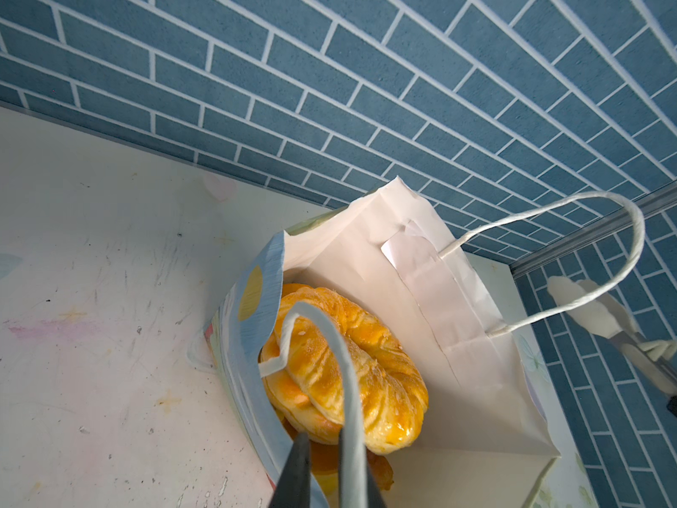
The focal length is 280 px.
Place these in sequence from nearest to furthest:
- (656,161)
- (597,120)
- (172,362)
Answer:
(172,362)
(597,120)
(656,161)

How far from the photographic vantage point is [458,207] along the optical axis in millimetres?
645

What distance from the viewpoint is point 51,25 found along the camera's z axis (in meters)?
0.328

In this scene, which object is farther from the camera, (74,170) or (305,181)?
(305,181)

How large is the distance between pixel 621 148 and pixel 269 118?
61.8 cm

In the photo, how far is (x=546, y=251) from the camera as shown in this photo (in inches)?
32.43

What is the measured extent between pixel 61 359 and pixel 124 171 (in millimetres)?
252

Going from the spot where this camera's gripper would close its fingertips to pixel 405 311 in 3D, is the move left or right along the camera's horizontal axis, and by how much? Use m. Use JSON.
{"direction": "right", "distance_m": 0.058}

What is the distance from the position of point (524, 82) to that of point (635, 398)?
0.669 m

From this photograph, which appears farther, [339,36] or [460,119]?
[460,119]

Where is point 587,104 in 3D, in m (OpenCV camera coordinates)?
(0.374, -0.208, 0.472)

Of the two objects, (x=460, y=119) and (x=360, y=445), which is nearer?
(x=360, y=445)

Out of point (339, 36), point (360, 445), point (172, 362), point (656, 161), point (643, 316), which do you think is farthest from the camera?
point (643, 316)

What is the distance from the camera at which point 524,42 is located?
0.392m

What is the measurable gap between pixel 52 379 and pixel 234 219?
0.282 m

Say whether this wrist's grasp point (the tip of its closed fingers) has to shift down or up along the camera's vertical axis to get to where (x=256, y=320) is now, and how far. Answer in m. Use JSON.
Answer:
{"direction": "up", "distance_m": 0.025}

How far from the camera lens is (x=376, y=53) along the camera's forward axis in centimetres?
38.1

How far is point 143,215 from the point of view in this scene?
386mm

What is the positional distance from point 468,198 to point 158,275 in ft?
1.919

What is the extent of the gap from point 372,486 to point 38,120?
1.858 feet

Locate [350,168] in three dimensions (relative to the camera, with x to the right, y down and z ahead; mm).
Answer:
(20, -140, 524)

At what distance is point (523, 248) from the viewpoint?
2.694 ft

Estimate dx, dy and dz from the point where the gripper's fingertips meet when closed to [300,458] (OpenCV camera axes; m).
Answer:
(-0.005, -0.005, -0.015)

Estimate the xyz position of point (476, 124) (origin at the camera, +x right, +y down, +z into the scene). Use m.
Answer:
(0.217, -0.188, 0.480)

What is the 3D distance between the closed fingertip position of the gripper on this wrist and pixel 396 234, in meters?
0.143

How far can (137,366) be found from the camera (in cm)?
30.0

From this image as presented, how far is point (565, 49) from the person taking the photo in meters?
0.404
